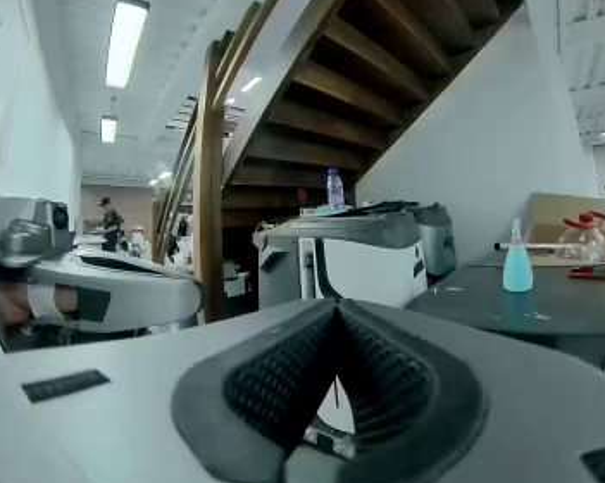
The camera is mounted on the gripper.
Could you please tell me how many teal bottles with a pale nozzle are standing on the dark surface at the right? There is one teal bottle standing there.
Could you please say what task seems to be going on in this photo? The gripper is open and empty near some grey and white equipment, so no specific task is clear from this view.
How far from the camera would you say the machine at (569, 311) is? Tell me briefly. The camera is 41.4 cm from the machine at (569, 311).
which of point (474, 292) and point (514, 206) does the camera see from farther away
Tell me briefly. The farther one is point (514, 206).
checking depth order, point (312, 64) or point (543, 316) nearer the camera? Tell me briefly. Point (543, 316), by the look of it.
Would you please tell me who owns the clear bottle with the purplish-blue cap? I'm sorry, but I can't tell from the photo who owns that bottle.
